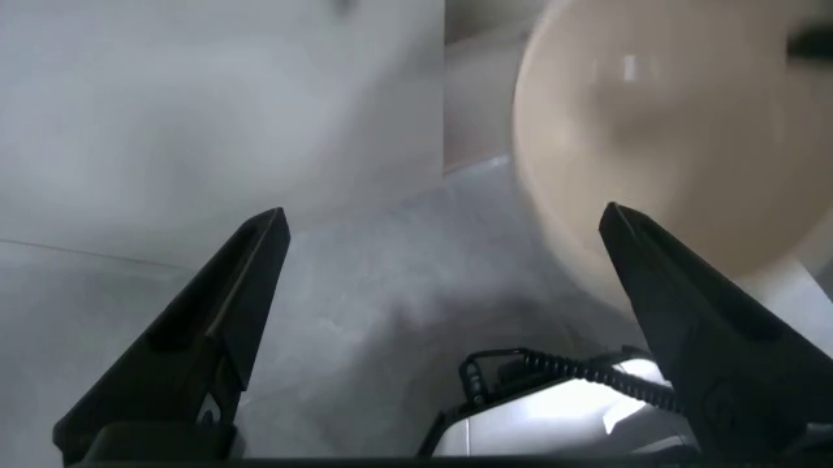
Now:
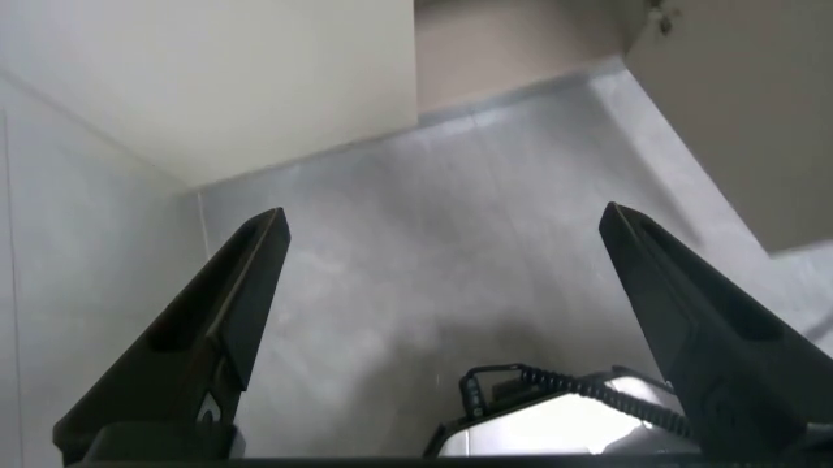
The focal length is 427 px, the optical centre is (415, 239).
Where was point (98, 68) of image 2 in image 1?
[99, 213]
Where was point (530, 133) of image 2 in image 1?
hidden
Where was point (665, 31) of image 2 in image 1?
hidden
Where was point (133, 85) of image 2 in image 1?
[140, 216]
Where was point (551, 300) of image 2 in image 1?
hidden
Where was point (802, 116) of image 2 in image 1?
out of view
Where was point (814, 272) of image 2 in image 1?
out of view
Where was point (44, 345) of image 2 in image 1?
out of view
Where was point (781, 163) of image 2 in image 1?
out of view
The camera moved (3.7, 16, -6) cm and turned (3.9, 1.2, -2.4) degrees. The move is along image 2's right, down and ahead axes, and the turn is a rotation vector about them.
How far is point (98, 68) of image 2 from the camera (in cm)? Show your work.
In image 1: (99, 213)
Lens distortion: small
With the camera's turn undone = (99, 213) rotated by (-3.9, -1.2, 2.4) degrees = (87, 228)
Parallax in y = 228 − 68 = 160 px
Pixels from centre = 228 − 239 = -11 px
Depth = (focal length × move down − pixels from centre × move ahead) ÷ parallax = (427 × 16 − (-11) × (-6)) ÷ 160 = (6832 − 66) ÷ 160 = 6766 ÷ 160 = 42.3 cm
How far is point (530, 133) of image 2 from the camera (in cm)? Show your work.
In image 1: hidden, so can't triangulate
Depth ≈ 82.4 cm
